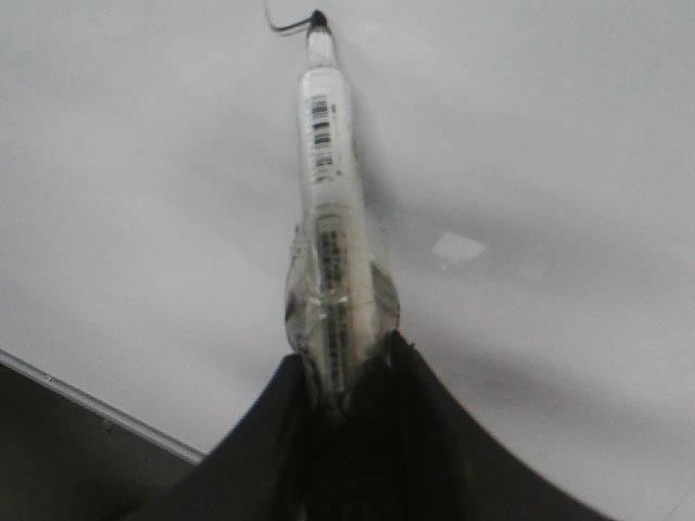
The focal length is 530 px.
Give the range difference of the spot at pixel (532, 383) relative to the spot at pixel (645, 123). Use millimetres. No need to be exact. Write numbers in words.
Forty-three millimetres
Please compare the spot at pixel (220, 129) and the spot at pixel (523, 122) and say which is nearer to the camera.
The spot at pixel (523, 122)
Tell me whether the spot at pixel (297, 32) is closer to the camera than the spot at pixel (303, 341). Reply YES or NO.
NO
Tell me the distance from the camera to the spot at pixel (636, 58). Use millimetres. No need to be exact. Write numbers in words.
One hundred forty-six millimetres
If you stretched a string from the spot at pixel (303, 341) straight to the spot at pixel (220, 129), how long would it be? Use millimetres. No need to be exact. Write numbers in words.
One hundred nine millimetres
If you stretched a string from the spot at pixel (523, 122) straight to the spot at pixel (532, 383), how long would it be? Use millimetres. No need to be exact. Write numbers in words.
Ninety-four millimetres
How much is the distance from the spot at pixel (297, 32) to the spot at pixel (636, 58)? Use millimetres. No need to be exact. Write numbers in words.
Ninety-nine millimetres
